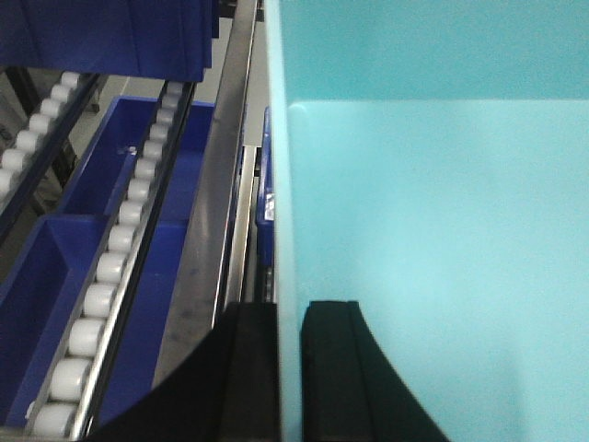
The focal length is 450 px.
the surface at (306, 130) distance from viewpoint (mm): 235
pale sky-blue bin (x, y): (433, 231)
